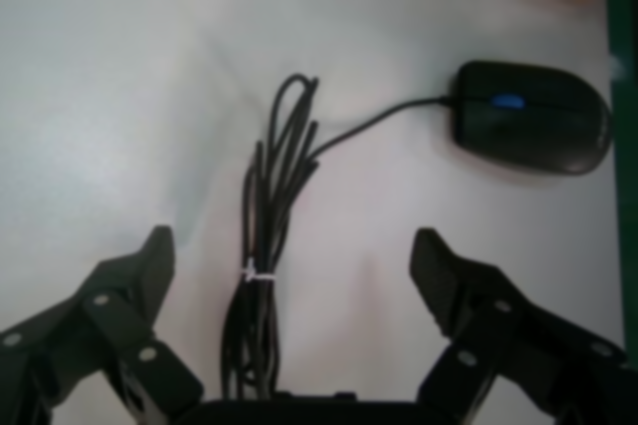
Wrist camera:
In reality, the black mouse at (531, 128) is 2 inches wide.
